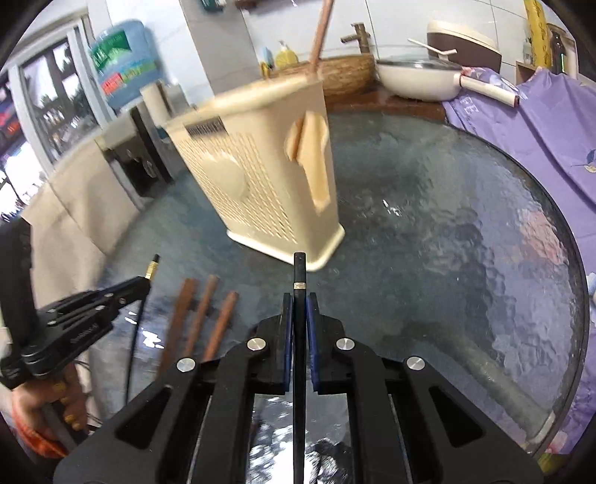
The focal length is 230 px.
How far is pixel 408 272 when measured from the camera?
18.6 centimetres

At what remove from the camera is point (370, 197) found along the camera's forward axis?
26.8 cm

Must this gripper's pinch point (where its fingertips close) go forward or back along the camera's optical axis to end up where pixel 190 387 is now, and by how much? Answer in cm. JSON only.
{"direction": "back", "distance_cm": 7.7}

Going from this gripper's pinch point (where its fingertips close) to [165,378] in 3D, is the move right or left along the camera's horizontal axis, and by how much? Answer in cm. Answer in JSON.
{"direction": "left", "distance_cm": 4.2}

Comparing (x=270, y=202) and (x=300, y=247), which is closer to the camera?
(x=270, y=202)

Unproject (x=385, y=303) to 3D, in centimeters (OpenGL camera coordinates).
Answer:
(7.2, -5.2, -17.3)

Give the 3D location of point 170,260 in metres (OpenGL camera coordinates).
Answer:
(-0.177, -0.028, -0.283)

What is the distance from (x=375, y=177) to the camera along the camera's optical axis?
29.5 cm

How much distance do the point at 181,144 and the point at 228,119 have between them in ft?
0.277

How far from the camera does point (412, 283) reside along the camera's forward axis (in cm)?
17.7

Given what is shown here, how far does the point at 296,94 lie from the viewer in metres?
0.117

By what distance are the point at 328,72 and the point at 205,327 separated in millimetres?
692

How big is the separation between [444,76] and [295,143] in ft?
1.953

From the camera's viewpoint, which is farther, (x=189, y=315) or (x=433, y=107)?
(x=433, y=107)

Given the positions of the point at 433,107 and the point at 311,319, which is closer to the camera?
the point at 311,319

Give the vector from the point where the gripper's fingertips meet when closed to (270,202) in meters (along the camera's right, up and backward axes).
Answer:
(-0.021, 0.065, -0.040)

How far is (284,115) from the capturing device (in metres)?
0.118

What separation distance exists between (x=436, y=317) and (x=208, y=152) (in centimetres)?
22.3

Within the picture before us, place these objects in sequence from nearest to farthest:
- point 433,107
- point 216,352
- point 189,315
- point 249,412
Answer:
1. point 249,412
2. point 216,352
3. point 189,315
4. point 433,107

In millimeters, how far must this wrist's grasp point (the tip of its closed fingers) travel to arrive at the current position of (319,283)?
76

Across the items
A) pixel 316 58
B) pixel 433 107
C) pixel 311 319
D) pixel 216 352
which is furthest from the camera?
pixel 433 107

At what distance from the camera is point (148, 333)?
0.673 ft

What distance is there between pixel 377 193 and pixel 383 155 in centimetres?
10.8

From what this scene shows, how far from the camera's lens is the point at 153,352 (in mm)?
187

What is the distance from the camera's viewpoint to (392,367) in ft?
0.219

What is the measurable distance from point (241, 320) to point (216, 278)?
0.060 meters

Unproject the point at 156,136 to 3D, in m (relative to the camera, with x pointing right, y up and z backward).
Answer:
(-0.531, 0.391, -0.679)
